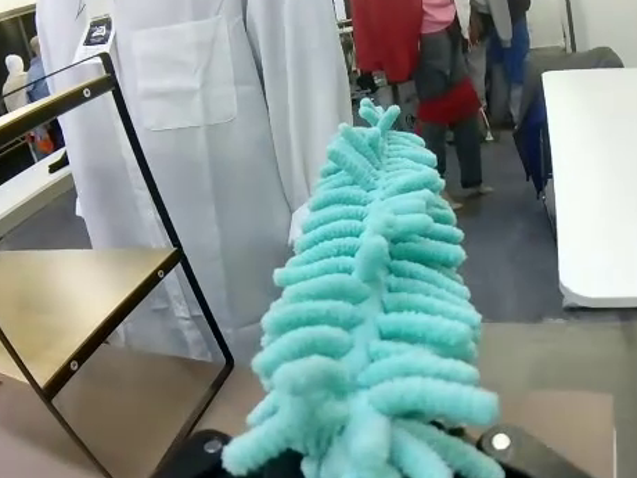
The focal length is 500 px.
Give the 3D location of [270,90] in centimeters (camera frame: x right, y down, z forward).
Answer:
(-6.3, -19.0, 62.0)

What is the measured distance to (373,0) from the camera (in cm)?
203.8

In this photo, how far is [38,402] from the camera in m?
0.58

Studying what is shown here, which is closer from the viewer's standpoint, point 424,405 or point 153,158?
point 424,405

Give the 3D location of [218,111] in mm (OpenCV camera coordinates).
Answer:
(-128, -160, 608)

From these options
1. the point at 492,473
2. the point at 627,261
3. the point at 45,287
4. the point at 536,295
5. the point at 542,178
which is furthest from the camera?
the point at 542,178

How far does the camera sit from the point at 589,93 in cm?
111.8

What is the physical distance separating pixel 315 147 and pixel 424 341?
0.56 m

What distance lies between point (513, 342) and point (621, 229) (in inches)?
41.13

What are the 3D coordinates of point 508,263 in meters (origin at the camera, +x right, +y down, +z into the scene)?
(0.778, 0.102, 1.939)

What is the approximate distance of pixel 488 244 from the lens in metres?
2.11

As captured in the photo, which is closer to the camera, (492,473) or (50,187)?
(492,473)

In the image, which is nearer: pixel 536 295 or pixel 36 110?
pixel 36 110

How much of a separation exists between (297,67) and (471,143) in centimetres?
195.3

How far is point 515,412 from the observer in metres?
0.40

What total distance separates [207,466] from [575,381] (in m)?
1.51

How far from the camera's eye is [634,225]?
1.944ft

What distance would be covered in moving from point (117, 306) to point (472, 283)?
1.69 meters

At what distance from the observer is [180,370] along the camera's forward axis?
1.891 feet

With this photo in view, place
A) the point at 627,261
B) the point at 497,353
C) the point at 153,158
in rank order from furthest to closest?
1. the point at 497,353
2. the point at 153,158
3. the point at 627,261

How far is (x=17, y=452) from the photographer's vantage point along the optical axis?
0.49m

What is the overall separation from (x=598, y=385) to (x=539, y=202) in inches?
48.13

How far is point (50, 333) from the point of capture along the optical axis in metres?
0.39
